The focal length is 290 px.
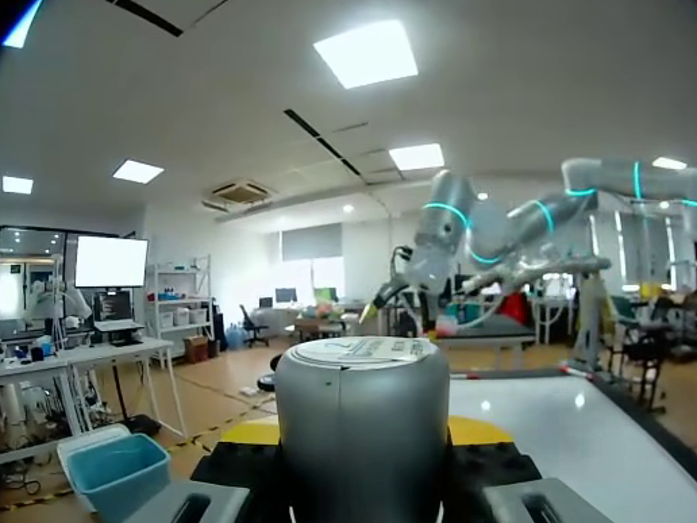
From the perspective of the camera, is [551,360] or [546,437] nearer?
[546,437]

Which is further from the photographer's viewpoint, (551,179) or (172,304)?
(172,304)

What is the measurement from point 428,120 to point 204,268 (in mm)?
4455

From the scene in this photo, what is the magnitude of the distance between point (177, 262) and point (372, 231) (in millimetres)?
3614

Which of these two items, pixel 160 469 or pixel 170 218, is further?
pixel 170 218

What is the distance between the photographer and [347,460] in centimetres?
6.0

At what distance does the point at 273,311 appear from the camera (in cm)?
560.3

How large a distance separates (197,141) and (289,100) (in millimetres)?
1144

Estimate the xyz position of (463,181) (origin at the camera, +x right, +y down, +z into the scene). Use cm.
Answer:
(25.5, -18.6, 59.1)

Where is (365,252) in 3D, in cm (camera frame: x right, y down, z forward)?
(31.5, -17.8, 537.4)

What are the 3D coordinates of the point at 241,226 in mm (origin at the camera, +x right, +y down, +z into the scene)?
(-2225, -764, 5632)

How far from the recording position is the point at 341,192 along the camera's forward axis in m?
4.40

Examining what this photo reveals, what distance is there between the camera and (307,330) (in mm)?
2279

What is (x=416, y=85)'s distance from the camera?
1.99 meters

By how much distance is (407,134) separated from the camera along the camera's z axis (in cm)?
282.1

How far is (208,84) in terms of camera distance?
1.73 m

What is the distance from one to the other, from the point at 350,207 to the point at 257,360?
9.861 feet

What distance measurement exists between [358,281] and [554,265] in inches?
163.13

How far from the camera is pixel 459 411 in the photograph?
1.657 ft

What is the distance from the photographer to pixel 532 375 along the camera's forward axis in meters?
0.66

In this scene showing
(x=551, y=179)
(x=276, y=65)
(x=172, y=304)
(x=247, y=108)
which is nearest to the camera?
(x=276, y=65)

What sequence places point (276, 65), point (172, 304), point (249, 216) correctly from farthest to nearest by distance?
point (249, 216), point (172, 304), point (276, 65)

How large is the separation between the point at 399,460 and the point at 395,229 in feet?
17.36
